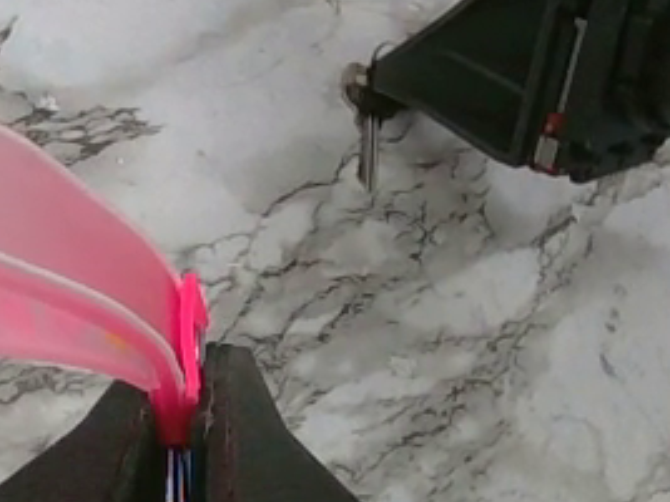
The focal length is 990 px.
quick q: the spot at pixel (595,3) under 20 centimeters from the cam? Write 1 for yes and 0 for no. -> 0
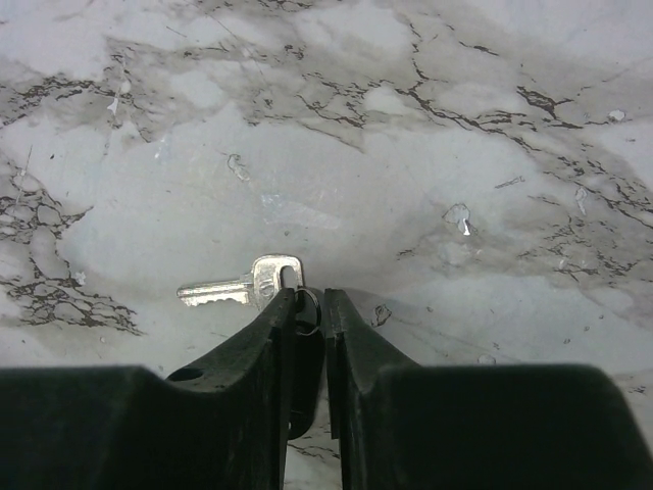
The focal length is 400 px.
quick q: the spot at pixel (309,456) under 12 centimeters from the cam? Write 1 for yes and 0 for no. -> 0
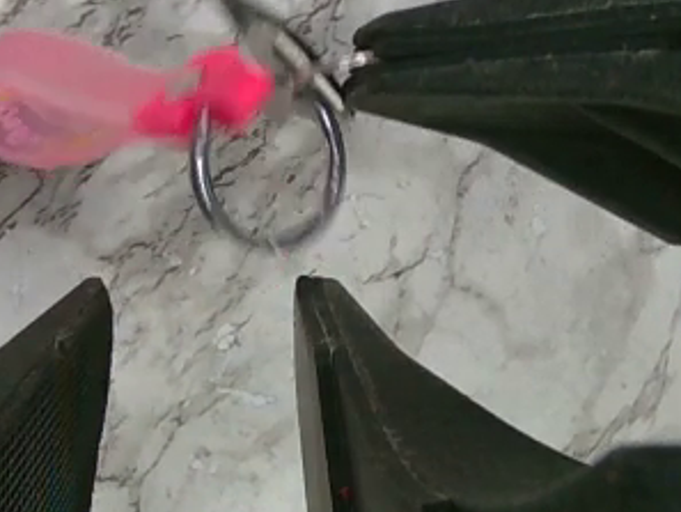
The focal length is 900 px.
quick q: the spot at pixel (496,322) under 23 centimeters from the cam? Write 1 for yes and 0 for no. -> 0
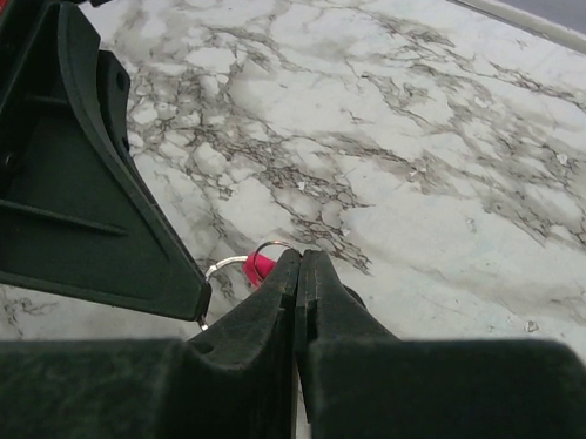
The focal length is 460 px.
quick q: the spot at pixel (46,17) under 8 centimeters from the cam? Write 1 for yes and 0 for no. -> 0
